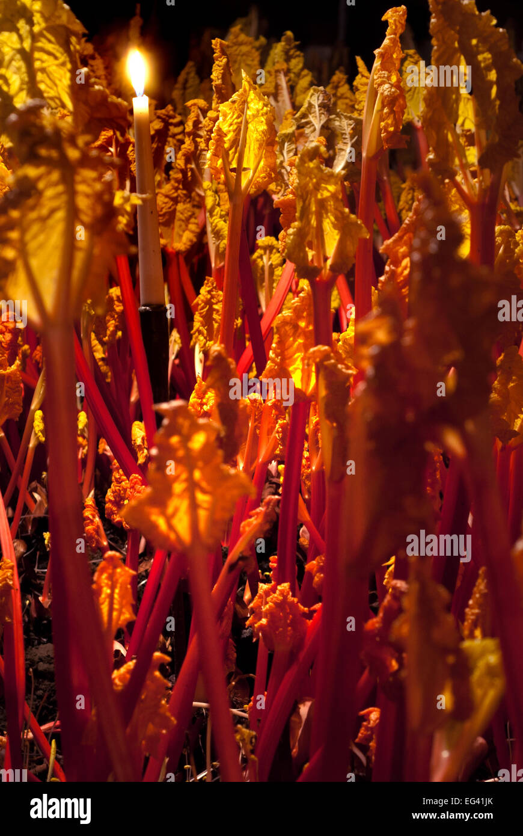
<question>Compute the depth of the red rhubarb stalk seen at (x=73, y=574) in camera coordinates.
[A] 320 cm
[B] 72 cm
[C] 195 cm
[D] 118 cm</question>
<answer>B</answer>
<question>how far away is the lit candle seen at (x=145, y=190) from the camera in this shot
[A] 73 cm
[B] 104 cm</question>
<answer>B</answer>
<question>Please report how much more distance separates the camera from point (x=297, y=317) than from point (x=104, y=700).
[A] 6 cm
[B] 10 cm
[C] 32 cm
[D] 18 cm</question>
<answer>D</answer>
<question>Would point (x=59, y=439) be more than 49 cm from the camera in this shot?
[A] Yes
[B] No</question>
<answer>A</answer>
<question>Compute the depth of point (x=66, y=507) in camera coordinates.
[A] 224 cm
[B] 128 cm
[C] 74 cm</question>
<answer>C</answer>
